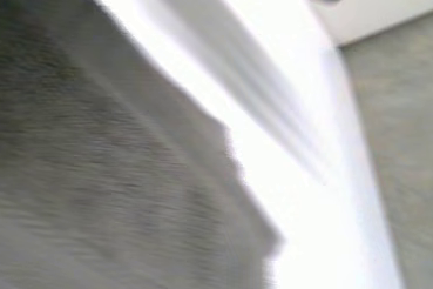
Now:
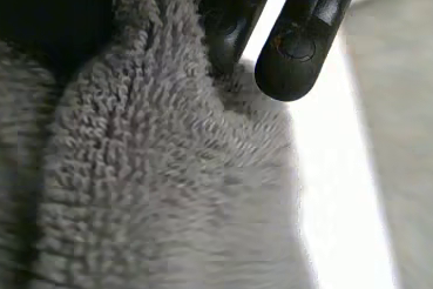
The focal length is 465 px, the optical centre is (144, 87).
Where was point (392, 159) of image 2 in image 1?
[403, 203]
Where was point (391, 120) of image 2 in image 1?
[400, 161]
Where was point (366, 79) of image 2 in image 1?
[372, 117]
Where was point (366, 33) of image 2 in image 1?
[371, 69]
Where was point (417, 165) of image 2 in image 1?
[430, 210]
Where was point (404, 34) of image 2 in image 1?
[410, 71]
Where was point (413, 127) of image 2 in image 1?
[424, 169]
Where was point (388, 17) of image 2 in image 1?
[393, 52]
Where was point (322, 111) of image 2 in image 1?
[326, 152]
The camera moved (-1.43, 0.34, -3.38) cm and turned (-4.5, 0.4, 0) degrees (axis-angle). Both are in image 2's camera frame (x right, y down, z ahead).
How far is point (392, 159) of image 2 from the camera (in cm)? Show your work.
Match in image 1: (403, 203)
Lens distortion: small
Corrected for the turn = (403, 203) rotated by (4.5, -0.4, 0) degrees = (395, 165)
Parallax in y = 165 − 159 = 6 px, too small to triangulate
Estimated depth ≈ 69.0 cm
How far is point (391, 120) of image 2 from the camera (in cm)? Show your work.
Match in image 1: (400, 161)
Lens distortion: small
Corrected for the turn = (400, 161) rotated by (4.5, -0.4, 0) degrees = (393, 124)
Parallax in y = 124 − 120 = 4 px, too small to triangulate
Estimated depth ≈ 71.8 cm
